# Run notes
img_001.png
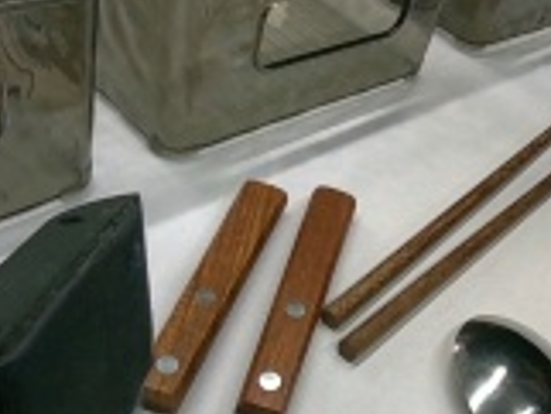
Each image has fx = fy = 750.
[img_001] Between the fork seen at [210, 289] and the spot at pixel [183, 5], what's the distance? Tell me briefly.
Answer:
Somewhere around 3.5 inches.
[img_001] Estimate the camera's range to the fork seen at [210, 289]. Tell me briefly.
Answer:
Approximately 8.8 inches.
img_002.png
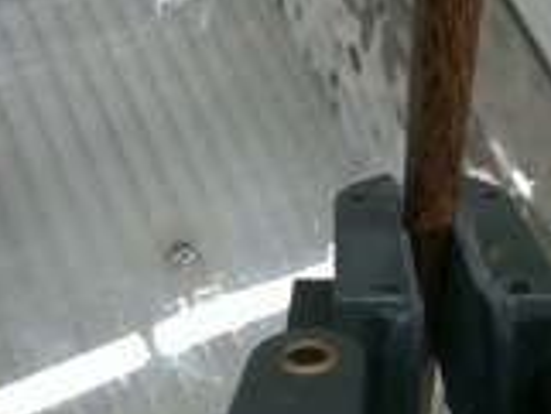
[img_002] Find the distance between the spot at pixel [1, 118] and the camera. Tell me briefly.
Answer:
About 10.1 inches.
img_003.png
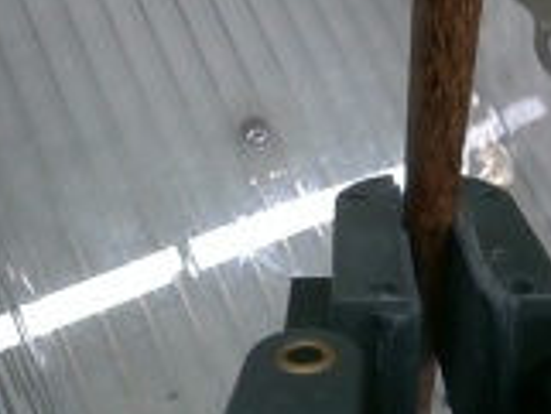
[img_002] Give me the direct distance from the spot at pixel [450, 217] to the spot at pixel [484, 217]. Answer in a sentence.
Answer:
They're about 0.2 inches apart.
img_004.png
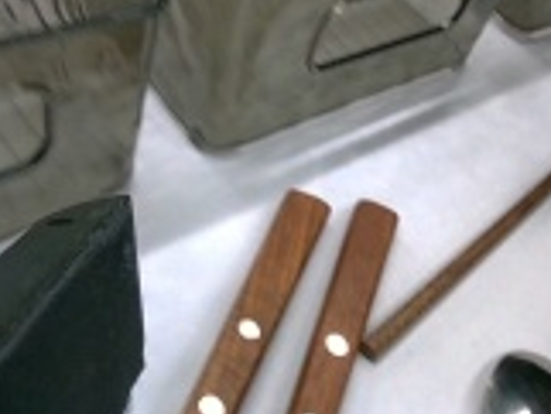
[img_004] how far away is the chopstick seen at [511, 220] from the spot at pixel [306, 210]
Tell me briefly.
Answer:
Approximately 3.4 inches.
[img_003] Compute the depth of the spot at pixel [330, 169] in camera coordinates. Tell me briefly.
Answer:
Roughly 8.5 inches from the viewpoint.
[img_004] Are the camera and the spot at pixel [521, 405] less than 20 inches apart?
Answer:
Yep.
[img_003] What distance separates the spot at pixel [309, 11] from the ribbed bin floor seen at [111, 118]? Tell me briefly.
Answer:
approx 2.7 inches
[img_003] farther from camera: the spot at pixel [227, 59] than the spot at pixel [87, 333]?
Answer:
Yep.
